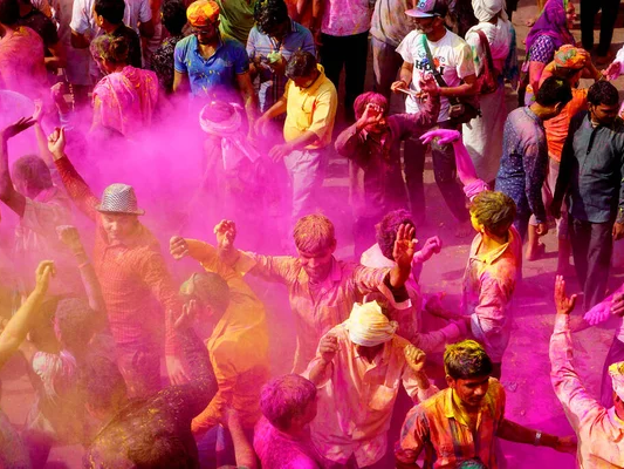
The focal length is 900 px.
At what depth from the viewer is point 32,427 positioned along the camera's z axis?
5467 mm

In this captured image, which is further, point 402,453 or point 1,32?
point 1,32

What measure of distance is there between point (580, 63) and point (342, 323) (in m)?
3.45

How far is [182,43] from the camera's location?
7.97 metres

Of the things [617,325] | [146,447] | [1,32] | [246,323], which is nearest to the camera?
[146,447]

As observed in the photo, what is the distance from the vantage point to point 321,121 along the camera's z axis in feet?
23.9

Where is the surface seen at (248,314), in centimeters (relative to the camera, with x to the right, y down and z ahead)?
(-39, 49, 550)

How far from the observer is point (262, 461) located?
4.69 metres

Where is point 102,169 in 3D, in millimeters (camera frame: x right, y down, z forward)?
(-1818, -564, 7762)

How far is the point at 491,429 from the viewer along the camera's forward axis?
466 cm

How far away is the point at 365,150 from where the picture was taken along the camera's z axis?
6.80 metres

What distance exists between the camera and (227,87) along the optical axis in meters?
7.97

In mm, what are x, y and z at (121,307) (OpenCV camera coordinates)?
(-1237, 474, 5803)

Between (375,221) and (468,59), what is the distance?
177cm

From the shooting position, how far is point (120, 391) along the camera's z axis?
4.89 m

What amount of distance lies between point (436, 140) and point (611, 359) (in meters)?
2.48

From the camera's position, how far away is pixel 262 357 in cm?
553

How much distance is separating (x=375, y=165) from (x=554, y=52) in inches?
103

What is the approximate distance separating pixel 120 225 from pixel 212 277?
0.83 metres

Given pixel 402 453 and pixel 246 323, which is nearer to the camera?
pixel 402 453

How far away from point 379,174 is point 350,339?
223 centimetres

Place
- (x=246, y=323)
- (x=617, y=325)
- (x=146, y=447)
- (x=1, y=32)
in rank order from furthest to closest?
(x=1, y=32) > (x=617, y=325) > (x=246, y=323) > (x=146, y=447)
